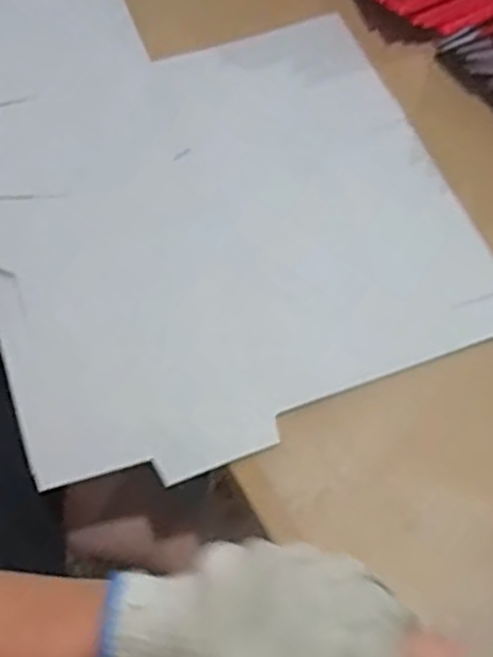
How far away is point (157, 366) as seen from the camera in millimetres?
517

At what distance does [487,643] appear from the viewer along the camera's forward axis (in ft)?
1.416

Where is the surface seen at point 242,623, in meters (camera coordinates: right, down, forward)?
(-0.002, 0.140, 0.331)

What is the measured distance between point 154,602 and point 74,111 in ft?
1.401

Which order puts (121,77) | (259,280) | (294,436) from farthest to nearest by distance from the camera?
(121,77) → (259,280) → (294,436)

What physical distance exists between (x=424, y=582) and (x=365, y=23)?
1.610ft

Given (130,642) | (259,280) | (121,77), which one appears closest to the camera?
(130,642)

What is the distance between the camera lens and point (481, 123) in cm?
59.6

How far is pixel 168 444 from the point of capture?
19.17 inches

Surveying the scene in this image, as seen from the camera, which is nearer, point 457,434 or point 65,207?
point 457,434

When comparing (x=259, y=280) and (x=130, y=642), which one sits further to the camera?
(x=259, y=280)

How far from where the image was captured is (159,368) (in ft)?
1.692

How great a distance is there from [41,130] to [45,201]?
72 millimetres

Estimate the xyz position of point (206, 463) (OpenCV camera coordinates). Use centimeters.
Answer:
(-2.7, 9.3, 47.9)

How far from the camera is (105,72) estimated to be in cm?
61.6

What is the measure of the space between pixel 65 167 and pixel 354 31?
29.4 centimetres

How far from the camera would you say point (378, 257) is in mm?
542

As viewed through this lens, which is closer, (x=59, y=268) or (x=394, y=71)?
(x=59, y=268)

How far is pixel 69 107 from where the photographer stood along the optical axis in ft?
1.975

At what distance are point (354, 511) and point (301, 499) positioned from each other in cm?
3.7

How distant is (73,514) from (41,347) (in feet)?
0.630

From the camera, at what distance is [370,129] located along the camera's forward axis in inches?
23.33

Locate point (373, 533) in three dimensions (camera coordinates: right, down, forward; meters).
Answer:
(0.085, 0.137, 0.469)
